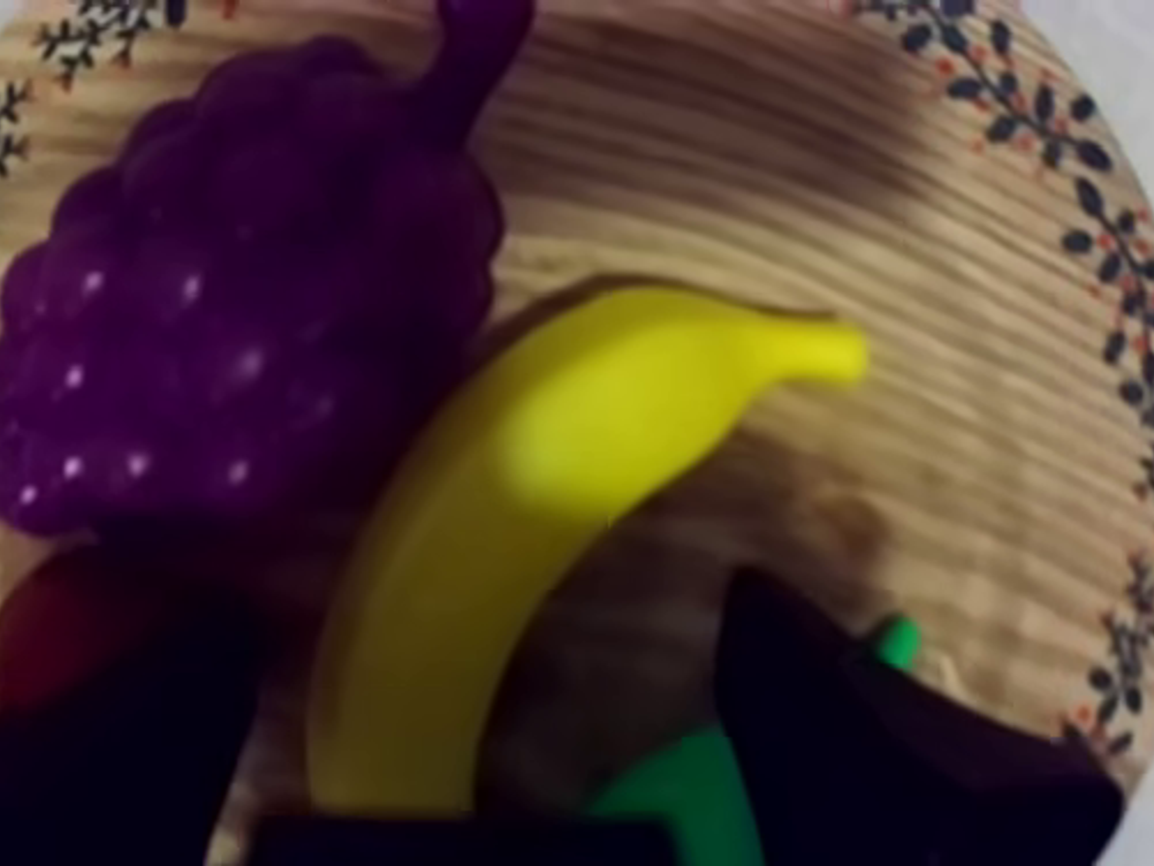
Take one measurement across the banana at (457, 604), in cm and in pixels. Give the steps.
Real span ≈ 10.3 cm
Opposite edges: (308, 769), (732, 304)
Span in pixels = √((732 − 308)² + (769 − 304)²) = 629 px
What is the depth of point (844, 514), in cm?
16.2
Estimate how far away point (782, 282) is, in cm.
15.8
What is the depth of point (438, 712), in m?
0.133
